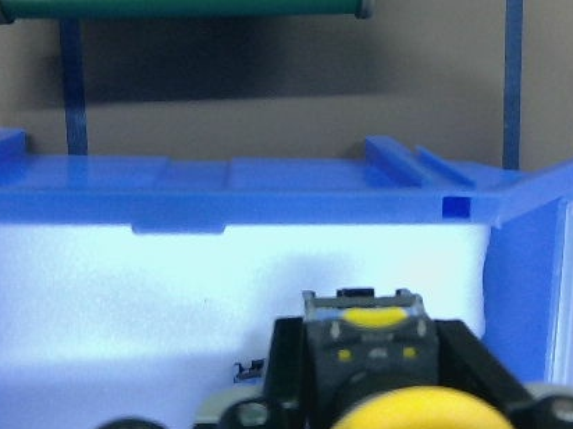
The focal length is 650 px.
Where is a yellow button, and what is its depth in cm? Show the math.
Position in the image: (366, 317)
Edge pixels: (344, 319), (406, 317)
Apparent size = √((406 - 344)² + (319 - 317)²) = 62 px
Physical size ≈ 1.5 cm
Depth = focal length × physical size / apparent size = 650 × 1.5 / 62 = 15.7 cm
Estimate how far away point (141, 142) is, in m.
0.34
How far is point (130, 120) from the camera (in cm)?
34.0
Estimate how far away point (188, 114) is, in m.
0.34
